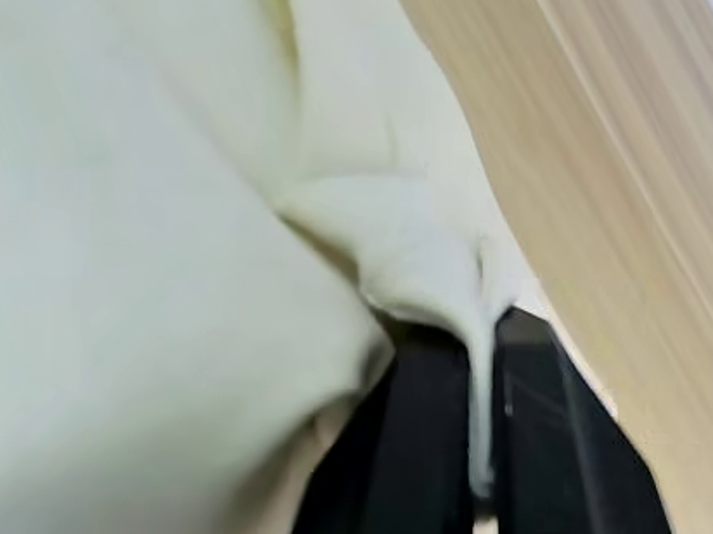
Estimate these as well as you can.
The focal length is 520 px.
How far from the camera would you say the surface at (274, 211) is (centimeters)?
9.1 centimeters.

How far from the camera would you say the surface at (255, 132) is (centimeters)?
10.4 centimeters.

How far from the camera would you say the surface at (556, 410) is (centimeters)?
5.9 centimeters.

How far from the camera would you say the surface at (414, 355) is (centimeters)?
6.6 centimeters.

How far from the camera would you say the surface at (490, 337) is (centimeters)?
6.9 centimeters.

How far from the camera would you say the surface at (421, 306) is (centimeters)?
7.2 centimeters.

